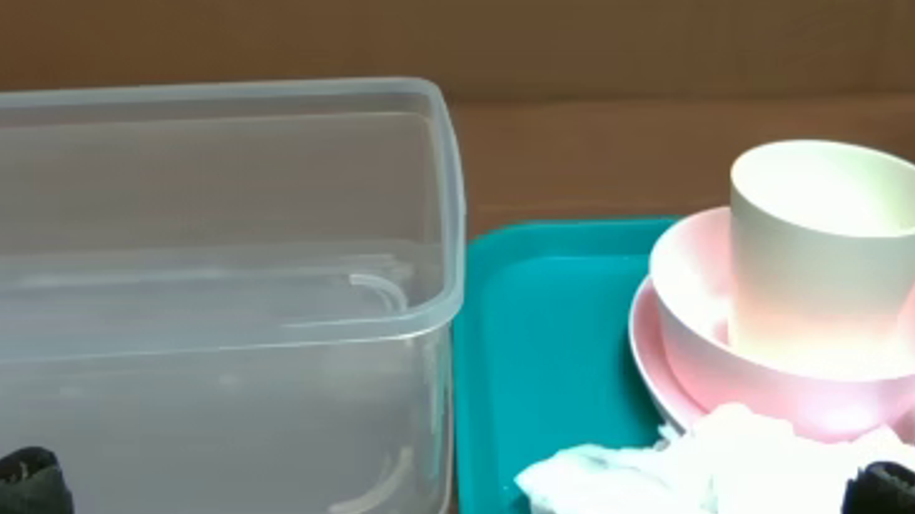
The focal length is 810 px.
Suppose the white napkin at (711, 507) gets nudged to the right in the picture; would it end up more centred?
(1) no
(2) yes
(1)
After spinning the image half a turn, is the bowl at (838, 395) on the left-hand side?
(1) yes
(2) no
(1)
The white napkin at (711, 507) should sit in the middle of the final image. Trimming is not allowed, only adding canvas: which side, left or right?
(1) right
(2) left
(1)
